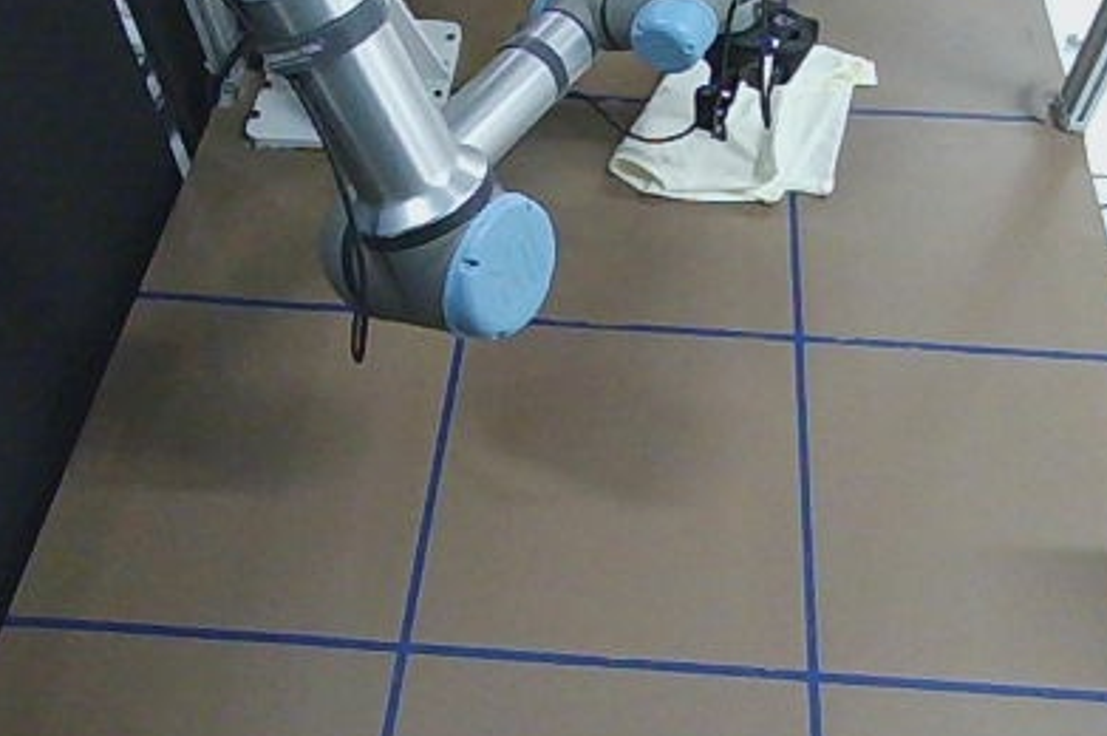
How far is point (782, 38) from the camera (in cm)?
115.6
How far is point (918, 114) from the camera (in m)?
1.46
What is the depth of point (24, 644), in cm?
102.1
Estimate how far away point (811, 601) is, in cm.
104.8
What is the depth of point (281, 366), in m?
1.21
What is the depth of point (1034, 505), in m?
1.11
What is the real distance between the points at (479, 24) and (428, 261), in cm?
88.6
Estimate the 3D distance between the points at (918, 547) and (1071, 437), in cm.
23.3
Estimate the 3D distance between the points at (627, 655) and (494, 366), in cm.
37.3
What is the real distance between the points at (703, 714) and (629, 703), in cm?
7.0
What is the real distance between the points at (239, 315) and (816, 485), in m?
0.70
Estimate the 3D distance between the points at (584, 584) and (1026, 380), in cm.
56.3
